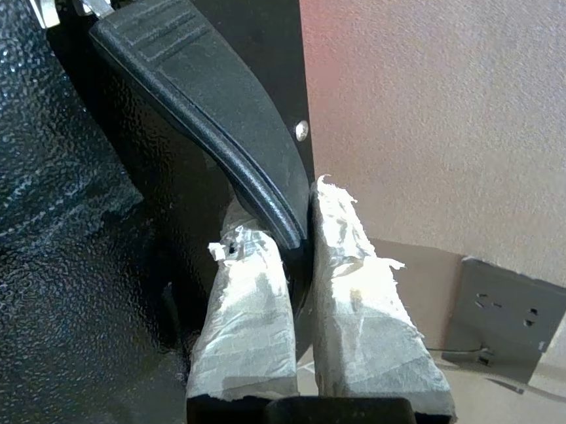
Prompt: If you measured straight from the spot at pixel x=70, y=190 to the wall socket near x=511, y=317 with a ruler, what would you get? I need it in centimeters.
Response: 45.0

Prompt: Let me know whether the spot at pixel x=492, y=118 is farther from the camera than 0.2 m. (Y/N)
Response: Y.

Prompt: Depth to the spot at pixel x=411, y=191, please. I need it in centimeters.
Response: 41.1

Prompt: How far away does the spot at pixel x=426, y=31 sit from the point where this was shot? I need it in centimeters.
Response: 32.0

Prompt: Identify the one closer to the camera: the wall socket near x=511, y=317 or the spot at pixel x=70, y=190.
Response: spot at pixel x=70, y=190

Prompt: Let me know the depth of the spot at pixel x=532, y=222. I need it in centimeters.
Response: 36.6

